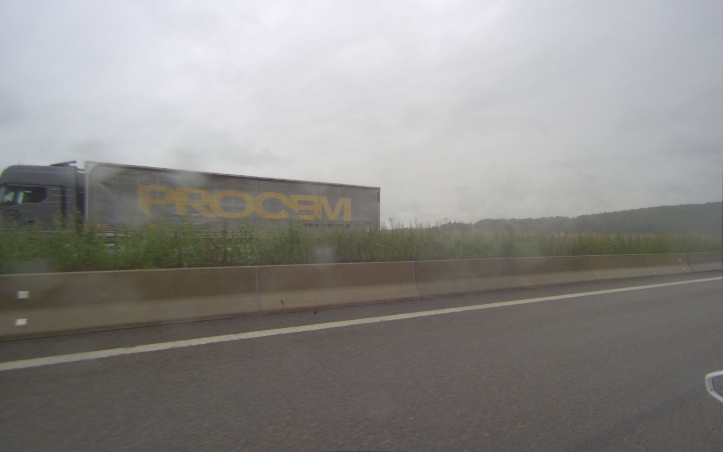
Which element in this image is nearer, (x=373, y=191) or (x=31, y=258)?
(x=31, y=258)

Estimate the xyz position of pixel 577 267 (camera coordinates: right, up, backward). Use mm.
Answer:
(6674, -1177, -11605)

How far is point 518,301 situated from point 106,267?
7.84 metres

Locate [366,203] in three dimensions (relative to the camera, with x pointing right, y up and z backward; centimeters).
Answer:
(10, 135, -2093)

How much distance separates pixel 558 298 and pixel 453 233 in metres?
3.03

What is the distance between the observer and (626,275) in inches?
498

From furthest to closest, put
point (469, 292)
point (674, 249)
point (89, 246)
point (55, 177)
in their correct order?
point (674, 249) > point (55, 177) > point (469, 292) > point (89, 246)

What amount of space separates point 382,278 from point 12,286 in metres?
5.90

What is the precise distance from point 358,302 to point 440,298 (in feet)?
6.53

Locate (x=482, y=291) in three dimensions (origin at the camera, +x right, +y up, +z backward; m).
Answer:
(2.89, -1.46, -9.02)

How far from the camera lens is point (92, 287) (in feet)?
17.7

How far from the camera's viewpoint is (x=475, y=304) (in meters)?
7.54

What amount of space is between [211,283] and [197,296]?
0.30m

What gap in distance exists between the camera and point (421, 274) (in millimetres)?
8463

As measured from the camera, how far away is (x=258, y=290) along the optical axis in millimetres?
6590

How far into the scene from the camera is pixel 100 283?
5.45 meters

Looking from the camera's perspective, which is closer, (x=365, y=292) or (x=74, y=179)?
(x=365, y=292)

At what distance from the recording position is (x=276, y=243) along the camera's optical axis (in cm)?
788

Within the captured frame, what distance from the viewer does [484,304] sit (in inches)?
297

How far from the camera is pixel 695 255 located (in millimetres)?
16072

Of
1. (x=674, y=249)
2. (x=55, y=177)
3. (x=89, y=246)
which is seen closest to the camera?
(x=89, y=246)

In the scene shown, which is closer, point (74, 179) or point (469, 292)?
point (469, 292)

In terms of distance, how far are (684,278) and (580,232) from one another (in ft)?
11.9
